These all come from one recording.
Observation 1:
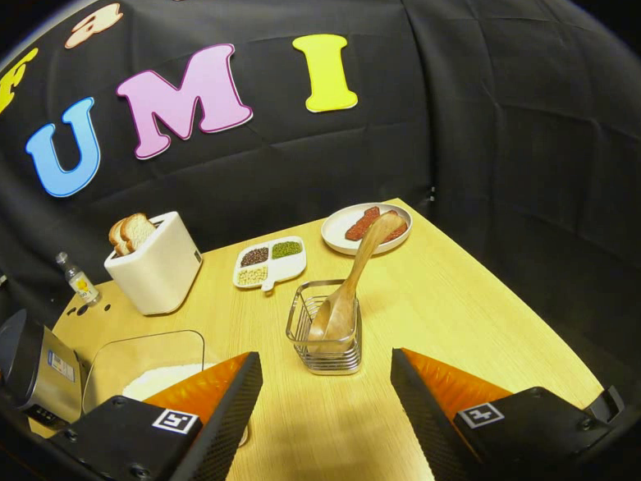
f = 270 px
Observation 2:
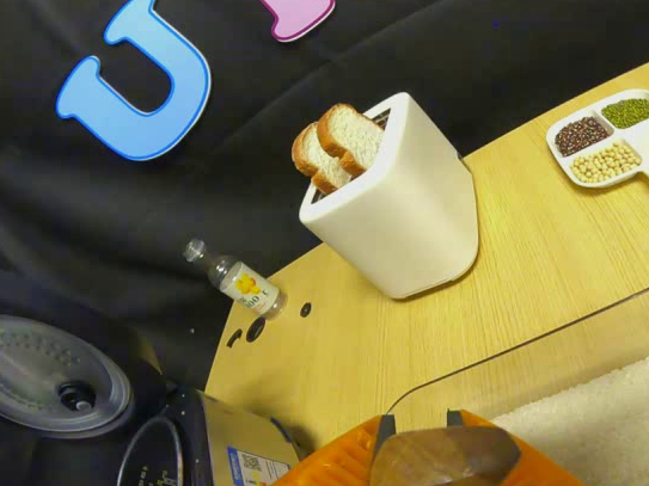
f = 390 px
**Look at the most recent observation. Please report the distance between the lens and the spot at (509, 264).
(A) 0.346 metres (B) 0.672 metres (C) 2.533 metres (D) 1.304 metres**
(A)

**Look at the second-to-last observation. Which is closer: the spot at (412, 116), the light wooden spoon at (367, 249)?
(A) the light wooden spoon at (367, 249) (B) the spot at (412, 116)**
(A)

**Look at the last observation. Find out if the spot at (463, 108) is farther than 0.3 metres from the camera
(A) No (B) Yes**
(B)

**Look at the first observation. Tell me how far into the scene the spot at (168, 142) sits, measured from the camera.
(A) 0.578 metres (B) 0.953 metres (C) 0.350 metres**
(A)

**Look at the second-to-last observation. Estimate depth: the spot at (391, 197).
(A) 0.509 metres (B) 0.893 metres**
(B)

